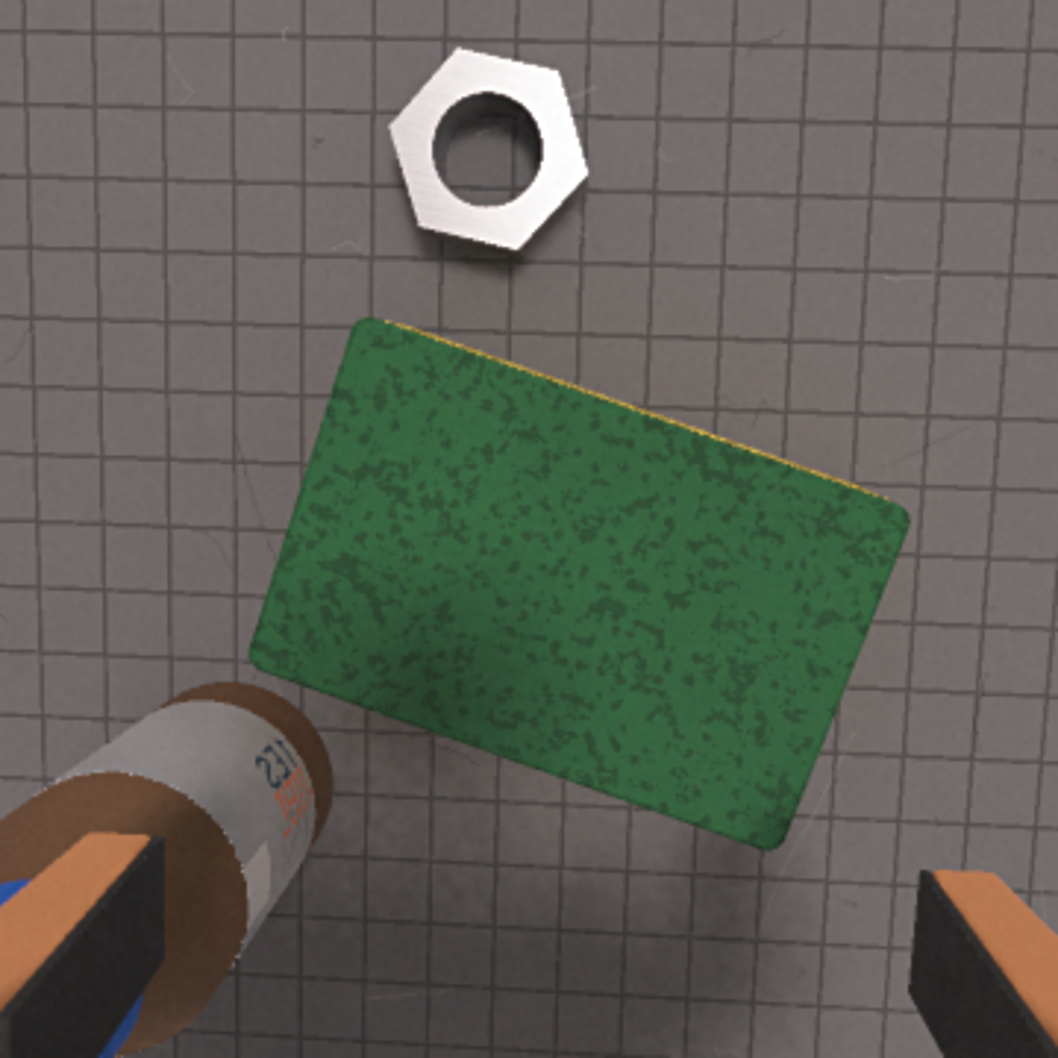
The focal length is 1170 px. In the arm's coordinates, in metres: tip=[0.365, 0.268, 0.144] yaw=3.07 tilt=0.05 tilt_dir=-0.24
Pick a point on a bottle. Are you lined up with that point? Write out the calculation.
Bottle: pixel (216, 818)
Spot straight below the gripper: (567, 736)
Offset right in the image ≈ -0.055 m
Offset up in the image ≈ -0.011 m
Image right, in the arm's axes = (cos(yaw), sin(yaw)) = (cos(3.07), sin(3.07)) = (-0.997, 0.072)
Image up, in the arm's axes = (-sin(yaw), cos(yaw)) = (-0.072, -0.997)
Move = offset right × image right + offset up × image up = -0.055 × (-0.997, 0.072) + (-0.011) × (-0.072, -0.997) = (0.056, 0.007) m
New position = tip + move = (0.365, 0.268) + (0.056, 0.007) = (0.421, 0.275) m
Distance to move = √(0.056² + 0.007²) = 0.056 m
Lined up (within 0.02 m)? 0.056 ≥ 0.02, so no
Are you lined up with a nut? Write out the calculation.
Nut: pixel (451, 113)
Spot straight below the gripper: (567, 736)
Offset right in the image ≈ -0.028 m
Offset up in the image ≈ 0.109 m
Image right, in the arm's axes = (cos(yaw), sin(yaw)) = (cos(3.07), sin(3.07)) = (-0.997, 0.072)
Image up, in the arm's axes = (-sin(yaw), cos(yaw)) = (-0.072, -0.997)
Move = offset right × image right + offset up × image up = -0.028 × (-0.997, 0.072) + 0.109 × (-0.072, -0.997) = (0.020, -0.111) m
New position = tip + move = (0.365, 0.268) + (0.020, -0.111) = (0.385, 0.157) m
Distance to move = √(0.020² + (-0.111)²) = 0.113 m
Lined up (within 0.02 m)? 0.113 ≥ 0.02, so no
